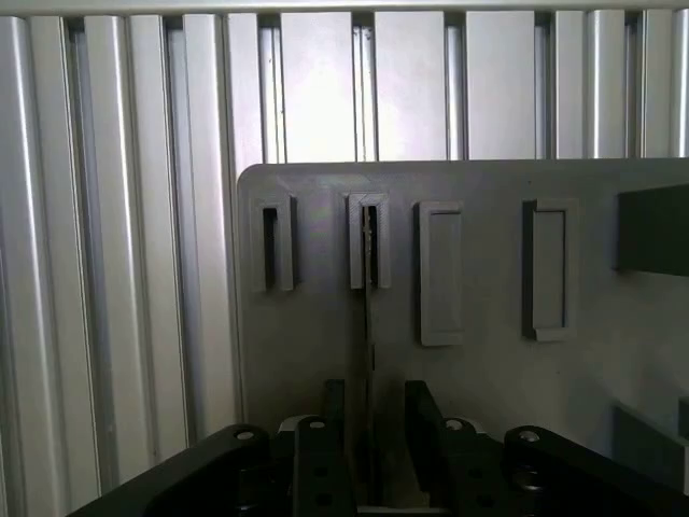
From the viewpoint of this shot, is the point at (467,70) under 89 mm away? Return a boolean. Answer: False
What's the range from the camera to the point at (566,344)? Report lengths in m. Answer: Roughly 0.183 m.
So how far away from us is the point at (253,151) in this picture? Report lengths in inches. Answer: Close to 7.1 in.
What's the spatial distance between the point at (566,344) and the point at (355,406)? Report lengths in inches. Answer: roughly 3.8 in
